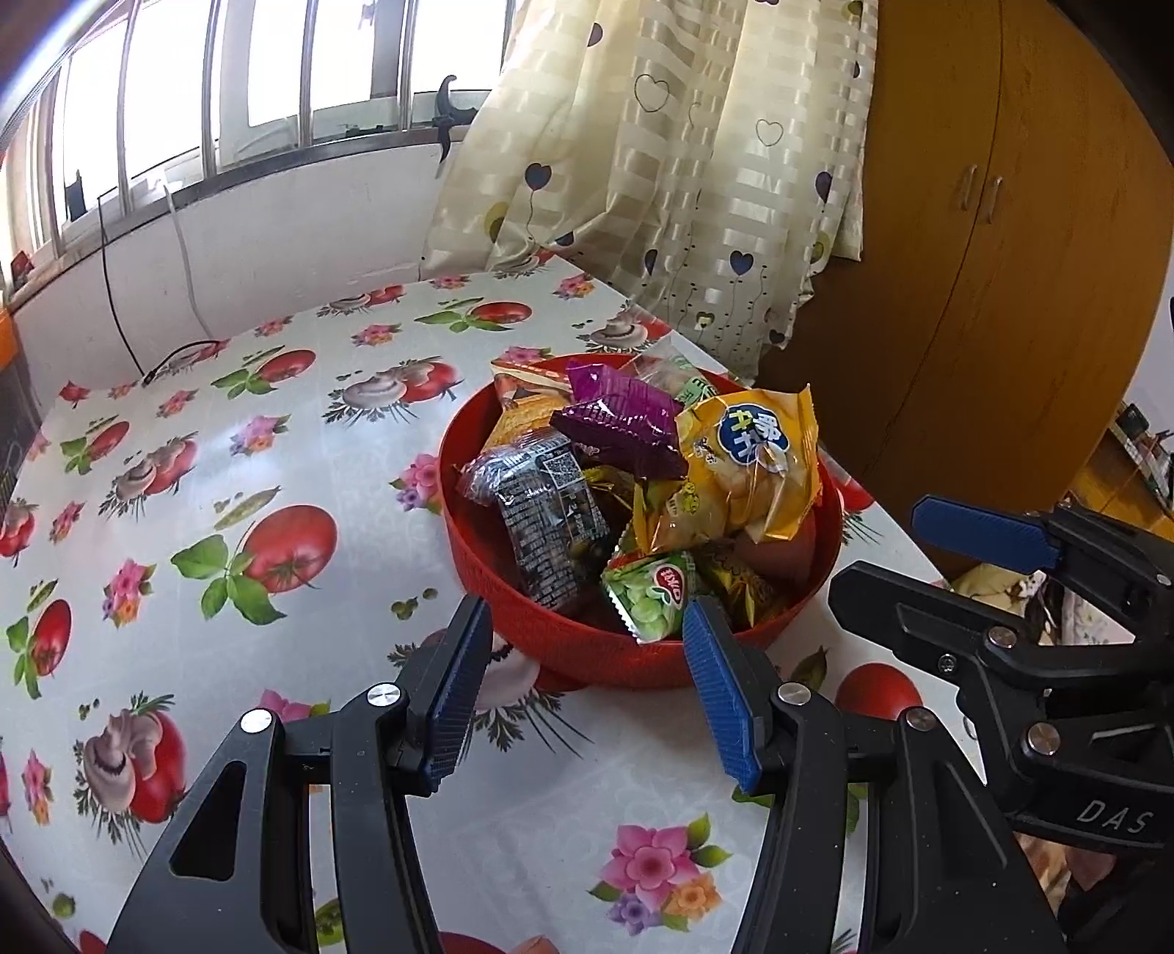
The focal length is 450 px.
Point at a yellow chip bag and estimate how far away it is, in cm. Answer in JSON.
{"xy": [756, 470], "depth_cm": 18.7}
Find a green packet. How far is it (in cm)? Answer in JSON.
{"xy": [654, 595], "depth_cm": 16.7}
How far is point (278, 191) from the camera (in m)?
0.385
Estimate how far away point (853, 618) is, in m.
0.095
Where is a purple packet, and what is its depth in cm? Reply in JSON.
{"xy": [624, 426], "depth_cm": 17.8}
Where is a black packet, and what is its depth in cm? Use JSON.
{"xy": [544, 514], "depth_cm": 18.5}
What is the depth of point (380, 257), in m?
0.528
